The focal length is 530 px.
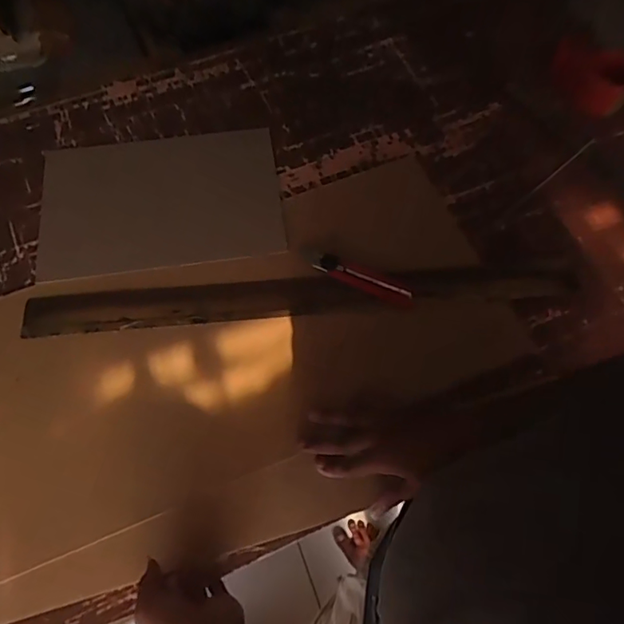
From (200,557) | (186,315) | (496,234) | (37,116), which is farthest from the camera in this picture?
(37,116)

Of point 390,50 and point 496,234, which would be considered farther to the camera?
point 390,50

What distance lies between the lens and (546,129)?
83.3 centimetres

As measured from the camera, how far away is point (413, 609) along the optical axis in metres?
0.353

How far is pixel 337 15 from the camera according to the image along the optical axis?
0.941 meters

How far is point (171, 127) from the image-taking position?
2.782 feet

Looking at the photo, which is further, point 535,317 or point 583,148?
point 583,148

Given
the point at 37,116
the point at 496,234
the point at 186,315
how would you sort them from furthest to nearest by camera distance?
the point at 37,116, the point at 496,234, the point at 186,315

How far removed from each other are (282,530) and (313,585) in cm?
95.5

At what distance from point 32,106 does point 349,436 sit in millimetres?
773

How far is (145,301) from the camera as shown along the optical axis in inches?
27.96

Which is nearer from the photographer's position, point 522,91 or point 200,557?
point 200,557

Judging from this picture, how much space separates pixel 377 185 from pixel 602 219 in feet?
1.114

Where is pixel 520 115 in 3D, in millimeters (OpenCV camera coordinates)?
(332, -313, 846)

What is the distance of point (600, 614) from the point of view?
0.213 metres

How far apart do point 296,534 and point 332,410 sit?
0.470 feet

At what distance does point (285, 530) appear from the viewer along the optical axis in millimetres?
597

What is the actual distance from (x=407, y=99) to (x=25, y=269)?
640 mm

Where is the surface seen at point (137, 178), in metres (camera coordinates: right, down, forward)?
(-0.264, -0.202, 0.804)

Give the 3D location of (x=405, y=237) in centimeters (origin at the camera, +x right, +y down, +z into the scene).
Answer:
(13.6, -10.8, 76.8)

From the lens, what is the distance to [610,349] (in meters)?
0.694

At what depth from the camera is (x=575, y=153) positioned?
82.3 cm

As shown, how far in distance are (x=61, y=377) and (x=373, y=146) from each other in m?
0.558
